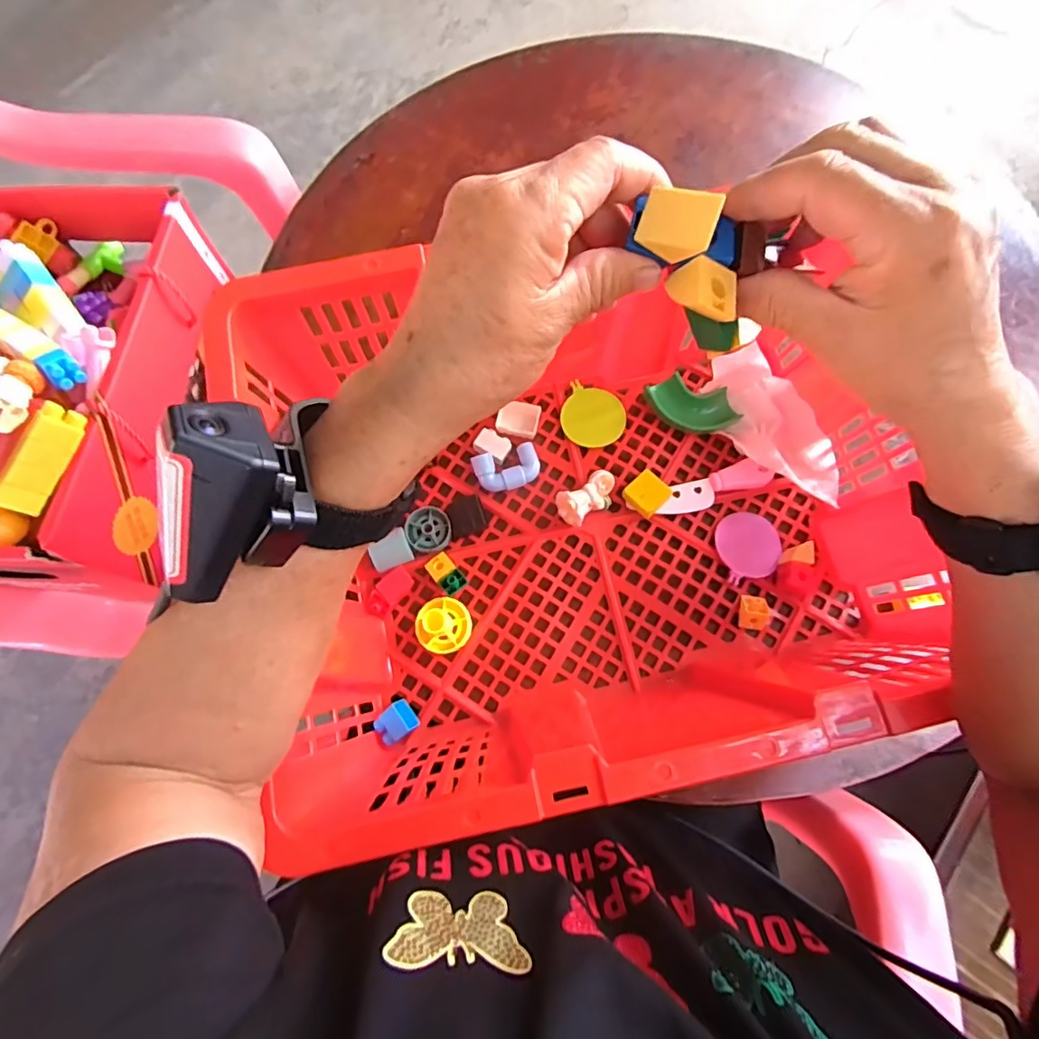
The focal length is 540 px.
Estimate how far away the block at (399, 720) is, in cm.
42.8
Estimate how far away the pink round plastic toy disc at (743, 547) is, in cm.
46.5
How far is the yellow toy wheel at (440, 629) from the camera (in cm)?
43.0
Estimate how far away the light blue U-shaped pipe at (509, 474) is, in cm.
47.9
